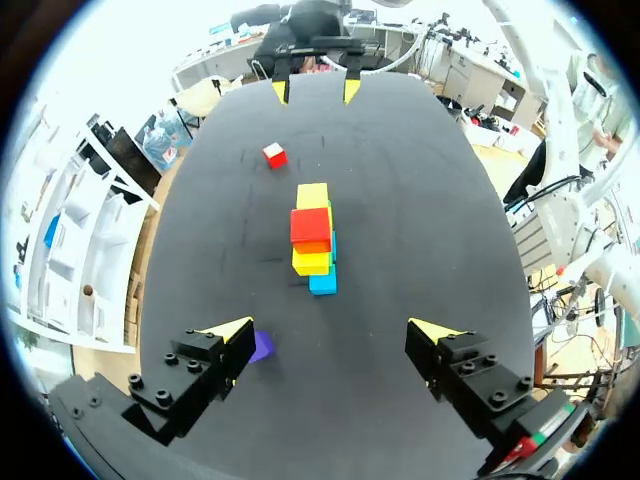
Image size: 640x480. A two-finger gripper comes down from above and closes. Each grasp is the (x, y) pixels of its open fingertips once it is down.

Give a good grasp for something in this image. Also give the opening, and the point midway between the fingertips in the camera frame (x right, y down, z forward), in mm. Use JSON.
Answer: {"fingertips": [[262, 166], [288, 152]], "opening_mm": 52, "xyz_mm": [-97, -154, 350]}

